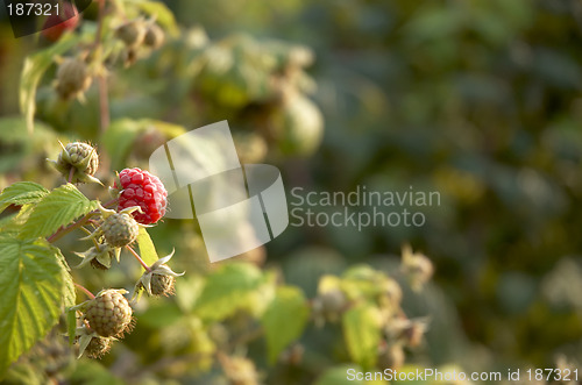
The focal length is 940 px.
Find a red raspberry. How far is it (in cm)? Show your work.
Position in the image: (142, 194)
Endpoints: (125, 169), (158, 220)
Apparent size = √((158 − 125)² + (220 − 169)²) = 61 px
Real size ≈ 2.0 cm
Depth = focal length × real size / apparent size = 940 × 2.0 / 61 = 30.8 cm
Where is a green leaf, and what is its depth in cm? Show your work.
Position in the image: (37, 73)
Endpoints: (20, 109), (66, 34)
Apparent size = √((66 − 20)² + (109 − 34)²) = 88 px
Real size ≈ 3.8 cm
Depth = focal length × real size / apparent size = 940 × 3.8 / 88 = 40.6 cm
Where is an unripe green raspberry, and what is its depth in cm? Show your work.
Position in the image: (108, 313)
Endpoints: (104, 336), (114, 290)
Apparent size = √((114 − 104)² + (336 − 290)²) = 47 px
Real size ≈ 1.5 cm
Depth = focal length × real size / apparent size = 940 × 1.5 / 47 = 30.0 cm
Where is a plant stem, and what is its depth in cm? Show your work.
Position in the image: (70, 228)
Endpoints: (47, 240), (96, 213)
Apparent size = √((96 − 47)² + (240 − 213)²) = 56 px
Real size ≈ 1.7 cm
Depth = focal length × real size / apparent size = 940 × 1.7 / 56 = 28.5 cm
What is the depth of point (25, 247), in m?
0.283
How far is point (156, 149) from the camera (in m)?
0.455
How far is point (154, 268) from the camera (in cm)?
30.2
